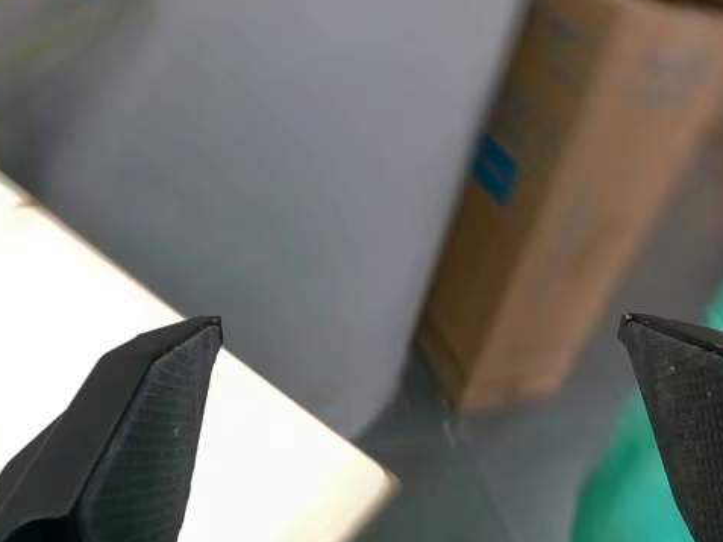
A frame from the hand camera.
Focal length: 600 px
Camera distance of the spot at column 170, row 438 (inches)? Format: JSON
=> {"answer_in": 3.1}
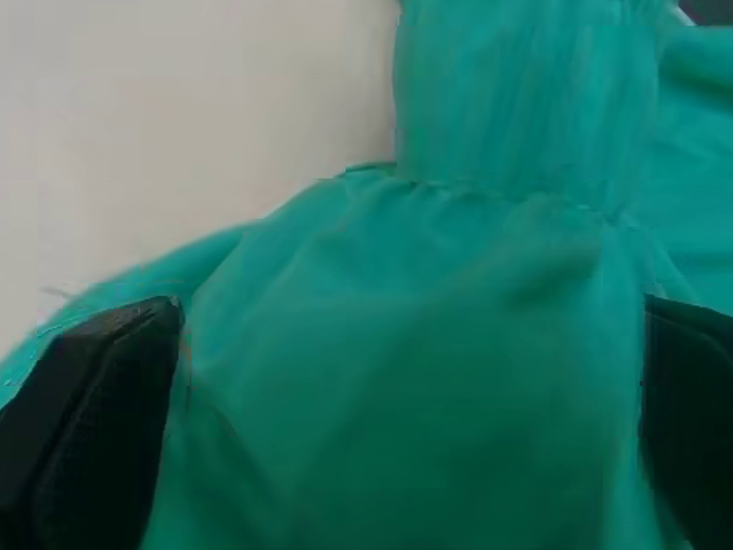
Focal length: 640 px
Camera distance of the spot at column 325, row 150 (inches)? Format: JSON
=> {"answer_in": 9.9}
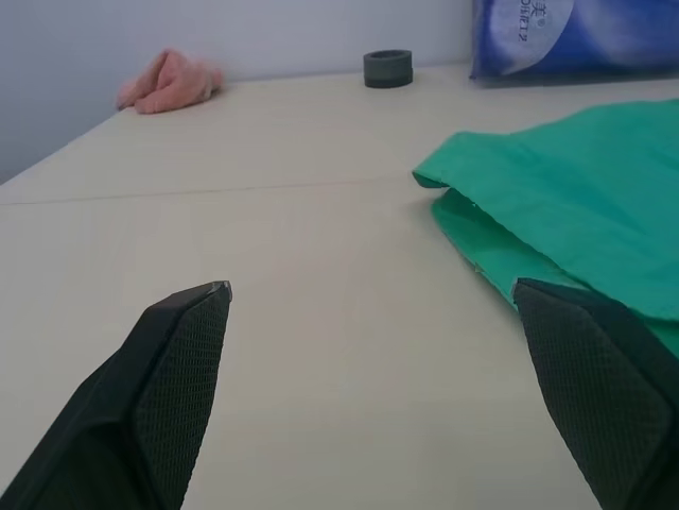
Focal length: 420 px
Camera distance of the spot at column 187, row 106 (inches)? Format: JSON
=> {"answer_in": 22.3}
